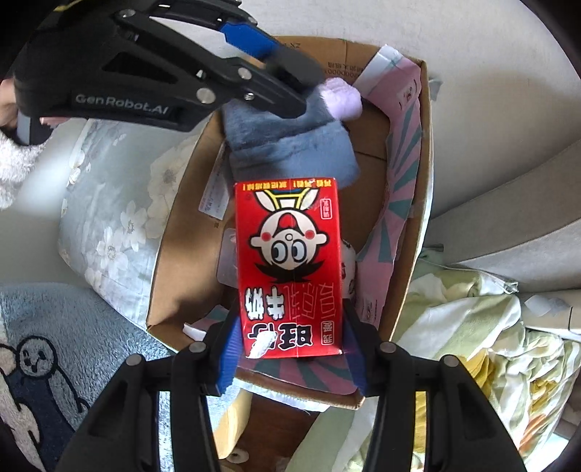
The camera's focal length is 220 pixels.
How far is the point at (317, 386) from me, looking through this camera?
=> Approx. 0.121 meters.
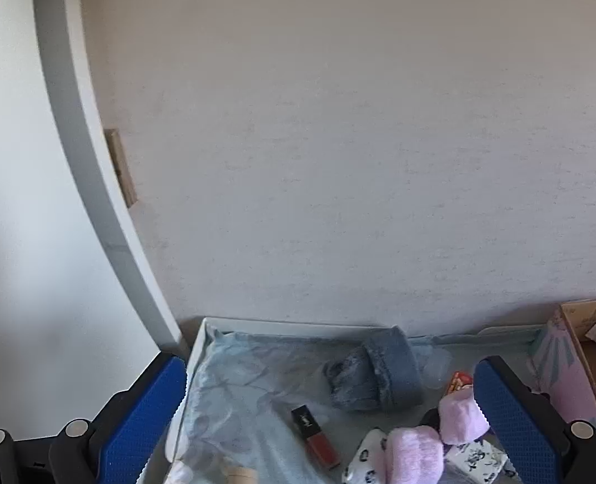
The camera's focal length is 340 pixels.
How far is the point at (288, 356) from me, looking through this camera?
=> Approx. 0.457 meters.
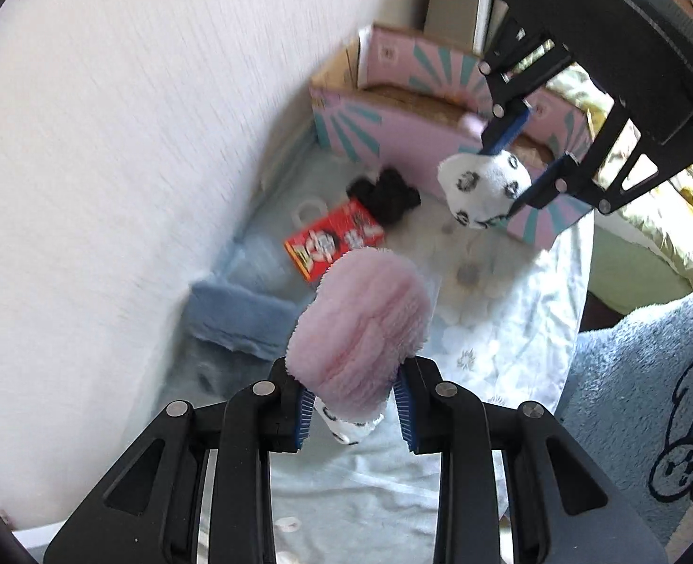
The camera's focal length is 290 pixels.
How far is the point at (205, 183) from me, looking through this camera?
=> Approx. 0.240 meters.
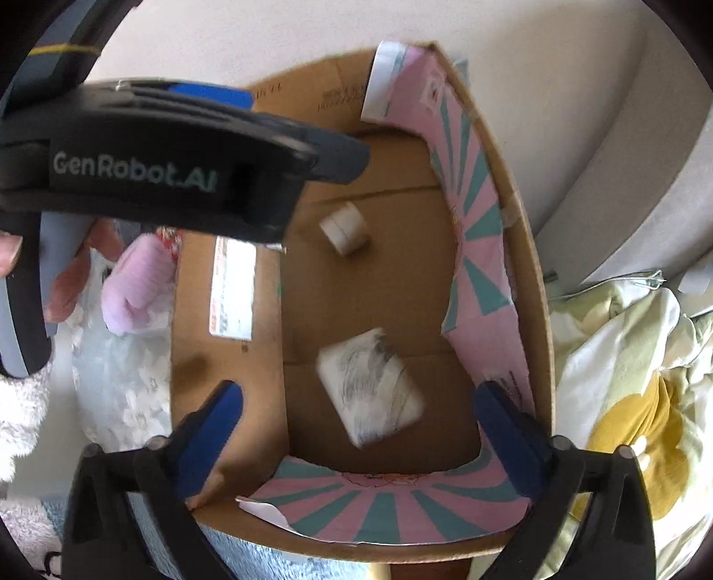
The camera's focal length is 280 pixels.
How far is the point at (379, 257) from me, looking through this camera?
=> Approx. 0.205 meters.
